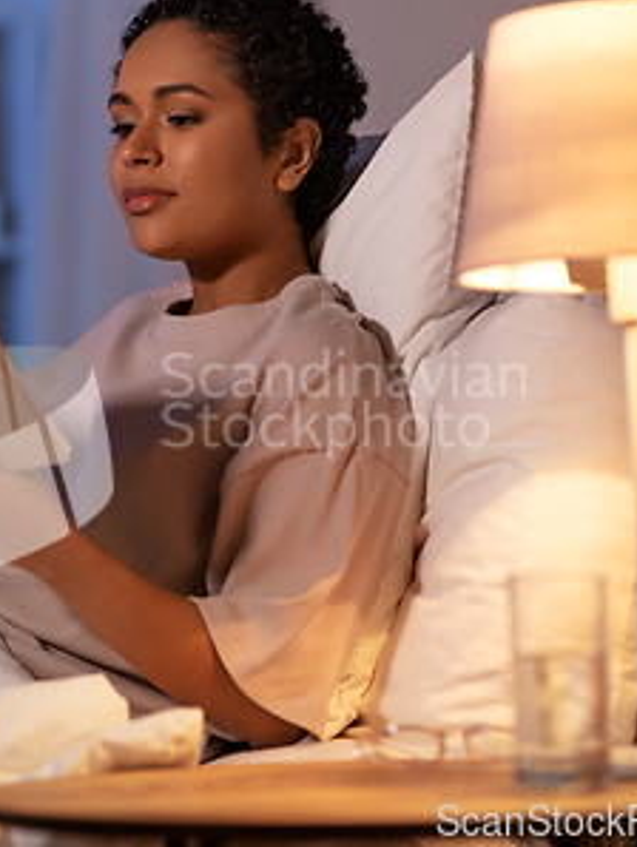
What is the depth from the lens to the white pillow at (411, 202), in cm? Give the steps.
Edge pixels: (443, 76), (443, 343)
Actual size parallel to the image plane ≈ 28.8 cm
Size in pixels = 343 − 76 = 267 px
Focal length ≈ 4090 px
Depth = focal length × actual size ÷ size in pixels = 4090 × 28.8 ÷ 267 = 441.2 cm
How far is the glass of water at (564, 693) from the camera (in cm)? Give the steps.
Edge pixels: (556, 573), (560, 785)
Actual size parallel to the image plane ≈ 14.8 cm
Size in pixels = √((560 − 556)² + (785 − 573)²) = 212 px
Depth = focal length × actual size ÷ size in pixels = 4090 × 14.8 ÷ 212 = 285.5 cm
